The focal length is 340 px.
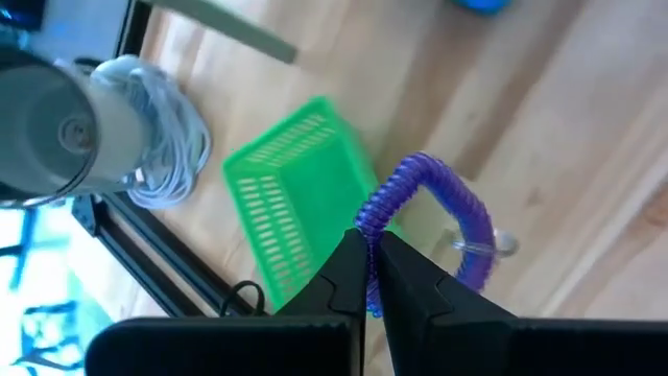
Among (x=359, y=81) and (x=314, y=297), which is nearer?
(x=314, y=297)

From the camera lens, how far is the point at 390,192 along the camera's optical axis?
0.100 metres

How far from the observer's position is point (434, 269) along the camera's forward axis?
7.7cm

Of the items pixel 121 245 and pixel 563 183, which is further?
pixel 121 245

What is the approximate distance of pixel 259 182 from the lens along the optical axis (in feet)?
1.002

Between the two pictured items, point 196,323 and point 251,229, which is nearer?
point 196,323

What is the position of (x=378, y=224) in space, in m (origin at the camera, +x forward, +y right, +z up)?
(0.099, 0.012, -0.010)

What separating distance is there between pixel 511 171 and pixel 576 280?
0.264 feet

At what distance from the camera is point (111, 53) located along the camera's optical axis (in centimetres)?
40.4

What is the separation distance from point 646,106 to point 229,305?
367 millimetres

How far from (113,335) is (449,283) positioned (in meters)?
0.059

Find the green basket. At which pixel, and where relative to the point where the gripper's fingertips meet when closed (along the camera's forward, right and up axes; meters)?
(293, 198), offset (0.208, -0.050, 0.011)

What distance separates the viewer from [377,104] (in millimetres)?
272

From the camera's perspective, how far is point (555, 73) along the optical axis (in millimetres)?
213

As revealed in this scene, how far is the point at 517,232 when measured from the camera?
0.231m

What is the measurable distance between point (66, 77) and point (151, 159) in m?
0.123

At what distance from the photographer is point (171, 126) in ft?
1.147

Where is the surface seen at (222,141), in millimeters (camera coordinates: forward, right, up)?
(356, -120, 52)
